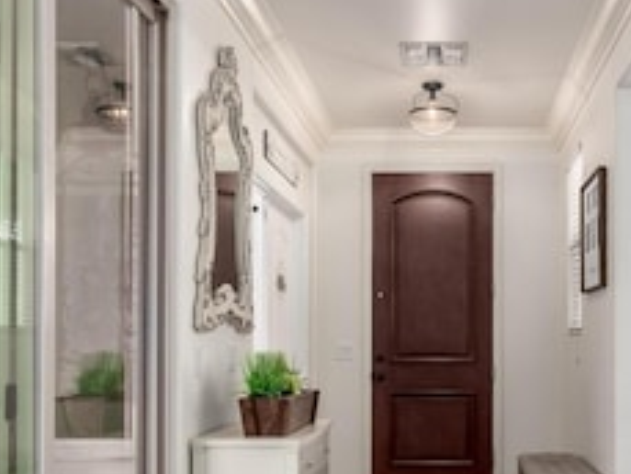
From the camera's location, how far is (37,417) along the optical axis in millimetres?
2174

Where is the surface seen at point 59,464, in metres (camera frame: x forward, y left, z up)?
(2.29, 0.63, -0.57)

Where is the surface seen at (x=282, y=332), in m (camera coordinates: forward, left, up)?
(5.65, 0.19, -0.61)

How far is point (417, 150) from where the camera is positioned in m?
6.46

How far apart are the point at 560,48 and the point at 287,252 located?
2.27 m

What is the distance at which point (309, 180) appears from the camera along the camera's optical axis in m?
6.39

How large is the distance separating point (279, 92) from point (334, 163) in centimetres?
153

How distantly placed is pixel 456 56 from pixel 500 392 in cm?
253

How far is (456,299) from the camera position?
20.6 feet

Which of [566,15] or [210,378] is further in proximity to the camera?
[566,15]

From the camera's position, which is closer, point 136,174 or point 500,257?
point 136,174

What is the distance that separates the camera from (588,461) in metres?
4.88

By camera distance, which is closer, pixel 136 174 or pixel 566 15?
pixel 136 174

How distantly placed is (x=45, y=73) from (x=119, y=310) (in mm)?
804

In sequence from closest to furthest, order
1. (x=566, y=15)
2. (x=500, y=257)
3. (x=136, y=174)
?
(x=136, y=174) < (x=566, y=15) < (x=500, y=257)

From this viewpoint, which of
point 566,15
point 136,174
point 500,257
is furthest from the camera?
point 500,257

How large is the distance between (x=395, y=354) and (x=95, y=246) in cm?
391

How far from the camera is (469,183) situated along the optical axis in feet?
20.9

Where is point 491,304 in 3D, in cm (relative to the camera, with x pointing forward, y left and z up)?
(623, -126, -48)

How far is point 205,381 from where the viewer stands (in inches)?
135

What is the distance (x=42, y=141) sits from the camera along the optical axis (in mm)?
2260

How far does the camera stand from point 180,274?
315cm

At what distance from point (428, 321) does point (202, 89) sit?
3.23m
